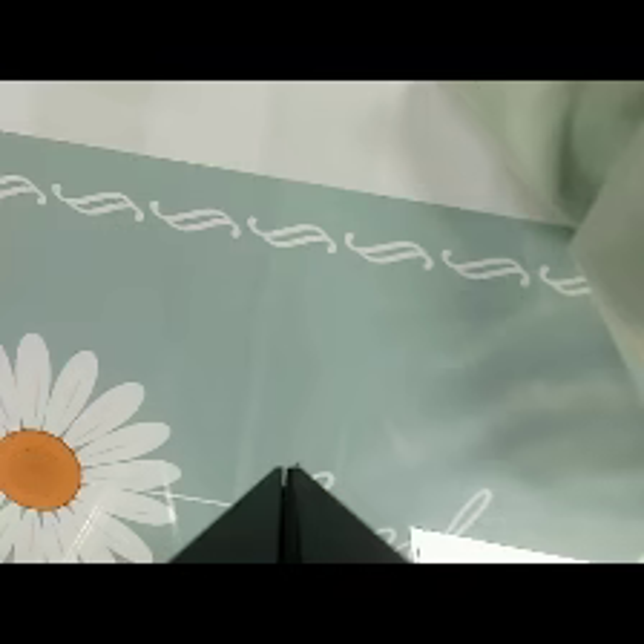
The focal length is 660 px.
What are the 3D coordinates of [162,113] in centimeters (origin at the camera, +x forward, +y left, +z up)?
(23.2, 4.1, 8.6)

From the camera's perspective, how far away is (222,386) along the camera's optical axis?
10.55 inches

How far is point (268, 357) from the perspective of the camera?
0.26m

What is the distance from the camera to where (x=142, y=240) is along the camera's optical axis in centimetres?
24.7

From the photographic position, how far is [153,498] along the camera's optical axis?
290mm

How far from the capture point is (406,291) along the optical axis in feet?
0.81

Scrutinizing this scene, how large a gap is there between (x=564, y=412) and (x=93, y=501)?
0.665 ft

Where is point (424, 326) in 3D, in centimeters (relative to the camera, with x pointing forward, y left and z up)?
(25.2, -5.5, 1.2)

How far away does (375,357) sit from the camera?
0.849 feet

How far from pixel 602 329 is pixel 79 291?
0.20 metres

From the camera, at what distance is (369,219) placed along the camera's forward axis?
0.786 ft

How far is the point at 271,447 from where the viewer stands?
0.28 m

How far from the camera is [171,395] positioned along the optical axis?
0.27m

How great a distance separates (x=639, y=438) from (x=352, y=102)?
0.17m

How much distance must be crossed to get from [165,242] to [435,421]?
12.8cm

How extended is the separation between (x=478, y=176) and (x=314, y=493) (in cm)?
13.2

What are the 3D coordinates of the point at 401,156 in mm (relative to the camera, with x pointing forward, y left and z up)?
(233, -43, 71)

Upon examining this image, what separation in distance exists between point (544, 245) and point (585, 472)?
0.325 ft
